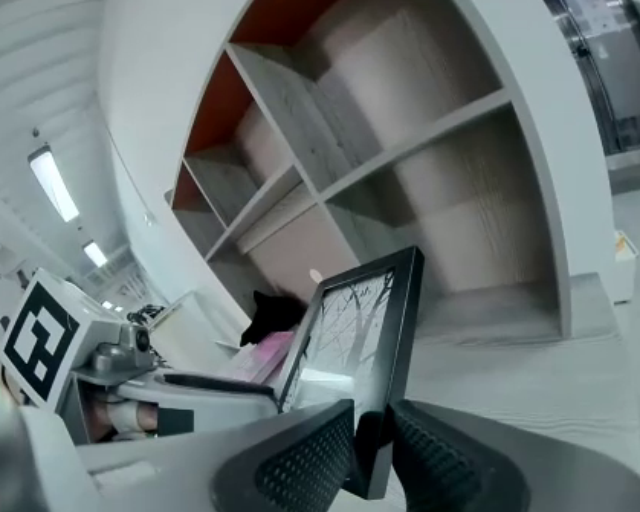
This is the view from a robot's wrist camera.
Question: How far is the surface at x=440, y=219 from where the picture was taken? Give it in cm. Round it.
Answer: About 35 cm.

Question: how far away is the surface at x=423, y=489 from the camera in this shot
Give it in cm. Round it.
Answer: About 6 cm.

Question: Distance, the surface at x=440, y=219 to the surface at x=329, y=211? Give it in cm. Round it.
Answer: About 18 cm.

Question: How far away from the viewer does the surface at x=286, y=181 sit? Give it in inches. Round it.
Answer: About 16 in.

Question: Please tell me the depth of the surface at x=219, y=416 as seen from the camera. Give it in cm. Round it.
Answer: About 12 cm.

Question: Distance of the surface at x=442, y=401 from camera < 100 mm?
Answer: No.

